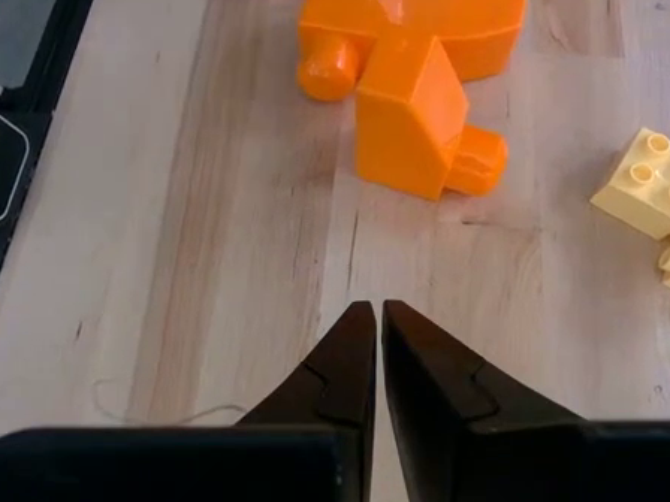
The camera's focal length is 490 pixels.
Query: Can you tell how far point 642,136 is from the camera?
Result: Point 642,136 sits about 7.7 inches away.
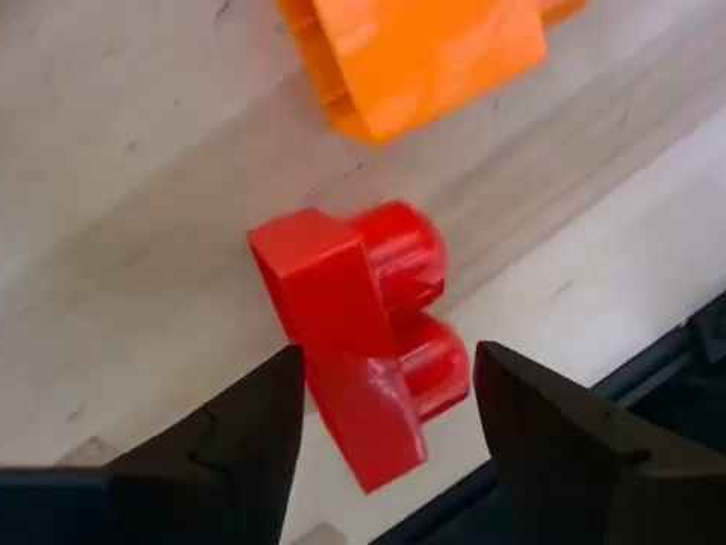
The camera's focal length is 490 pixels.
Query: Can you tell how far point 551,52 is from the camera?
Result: Point 551,52 sits about 4.8 inches away.
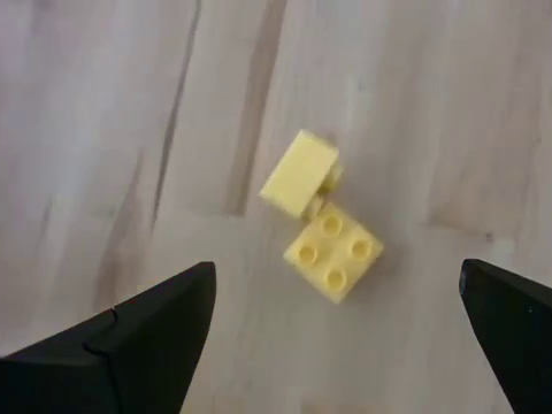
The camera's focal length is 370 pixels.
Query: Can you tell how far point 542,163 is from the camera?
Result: Point 542,163 sits about 6.7 inches away.
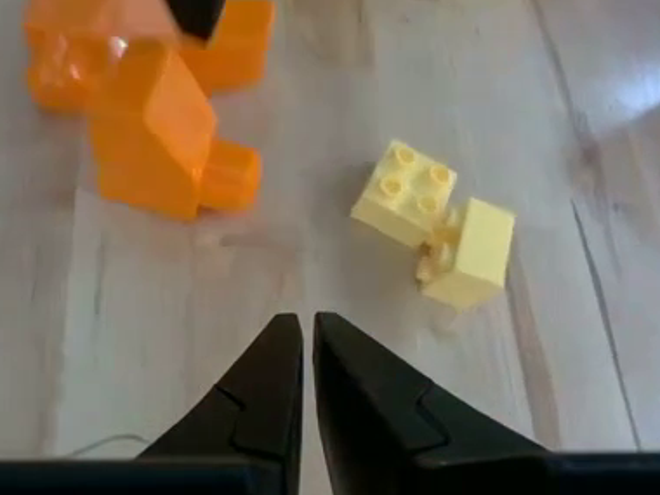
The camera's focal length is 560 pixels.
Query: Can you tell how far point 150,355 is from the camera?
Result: Point 150,355 sits about 7.8 inches away.
